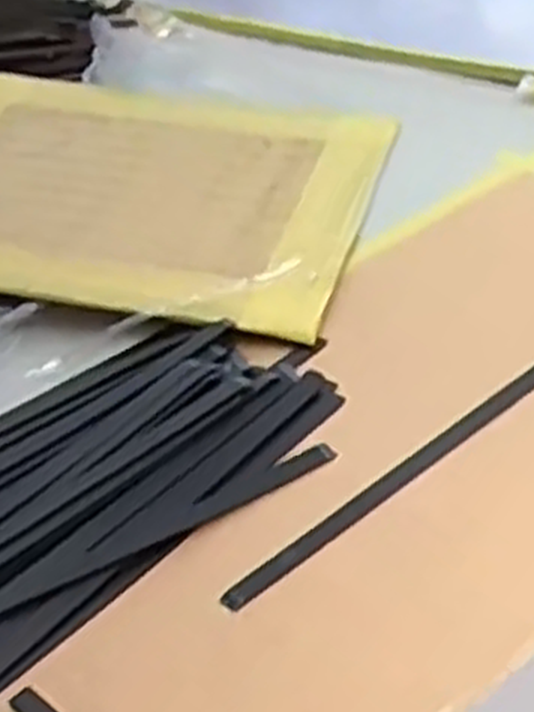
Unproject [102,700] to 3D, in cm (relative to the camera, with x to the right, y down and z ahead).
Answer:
(-8.9, 18.7, 54.9)

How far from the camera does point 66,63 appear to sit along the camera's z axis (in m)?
1.409

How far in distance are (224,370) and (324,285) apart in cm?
14.6

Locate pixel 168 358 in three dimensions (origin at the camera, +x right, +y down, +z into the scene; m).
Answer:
(-0.074, 0.003, 0.788)

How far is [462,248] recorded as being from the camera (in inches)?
36.45

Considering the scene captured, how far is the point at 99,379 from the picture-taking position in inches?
30.63

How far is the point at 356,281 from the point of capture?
88.4 cm

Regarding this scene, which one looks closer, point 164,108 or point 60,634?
point 60,634

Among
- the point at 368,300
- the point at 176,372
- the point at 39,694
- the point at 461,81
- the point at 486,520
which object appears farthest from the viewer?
the point at 461,81

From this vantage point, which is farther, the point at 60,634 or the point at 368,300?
the point at 368,300

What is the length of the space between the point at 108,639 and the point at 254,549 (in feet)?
0.342

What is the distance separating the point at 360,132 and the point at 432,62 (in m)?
0.284

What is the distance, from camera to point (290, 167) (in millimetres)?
1059

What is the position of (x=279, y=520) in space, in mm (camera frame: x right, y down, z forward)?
(8, 104, 648)

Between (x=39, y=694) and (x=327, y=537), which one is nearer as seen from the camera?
(x=39, y=694)

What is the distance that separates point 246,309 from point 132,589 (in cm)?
29.5

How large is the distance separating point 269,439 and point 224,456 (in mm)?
36

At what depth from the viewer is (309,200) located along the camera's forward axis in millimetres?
1016

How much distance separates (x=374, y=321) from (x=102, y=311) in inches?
8.84

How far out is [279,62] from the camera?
131.8cm

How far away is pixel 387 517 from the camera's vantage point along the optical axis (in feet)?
2.134

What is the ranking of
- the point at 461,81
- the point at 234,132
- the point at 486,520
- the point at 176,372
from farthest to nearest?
the point at 461,81
the point at 234,132
the point at 176,372
the point at 486,520

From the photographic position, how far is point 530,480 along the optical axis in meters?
0.660
